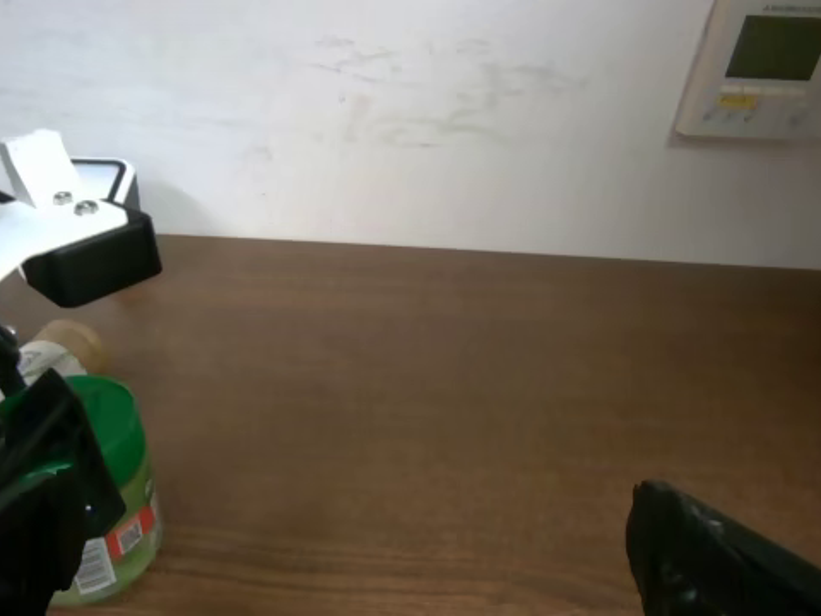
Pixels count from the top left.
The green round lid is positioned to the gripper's left.
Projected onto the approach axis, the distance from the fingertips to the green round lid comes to 14 cm.
